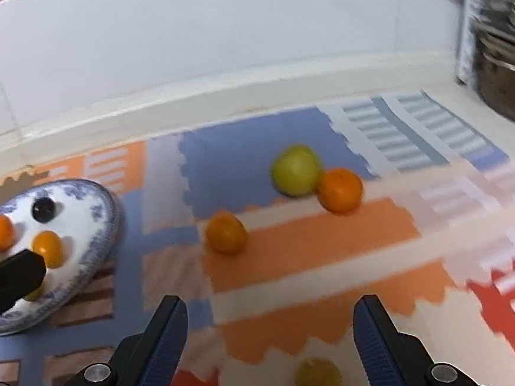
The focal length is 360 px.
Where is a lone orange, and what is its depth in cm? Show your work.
Location: (226, 232)
Edge pixels: (204, 226), (247, 242)
Size in pixels = √((247 - 204)² + (242 - 226)²) = 46 px
Physical size ≈ 3.7 cm
Depth = focal length · physical size / size in pixels = 360 · 3.7 / 46 = 29.0 cm
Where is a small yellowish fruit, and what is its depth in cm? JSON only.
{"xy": [317, 379], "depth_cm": 18.5}
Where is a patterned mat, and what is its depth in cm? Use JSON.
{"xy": [323, 246], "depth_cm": 29.1}
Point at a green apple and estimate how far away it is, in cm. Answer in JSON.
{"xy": [294, 170], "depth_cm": 31.9}
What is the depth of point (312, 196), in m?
0.343
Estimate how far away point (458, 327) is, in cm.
21.8
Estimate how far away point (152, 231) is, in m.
0.322
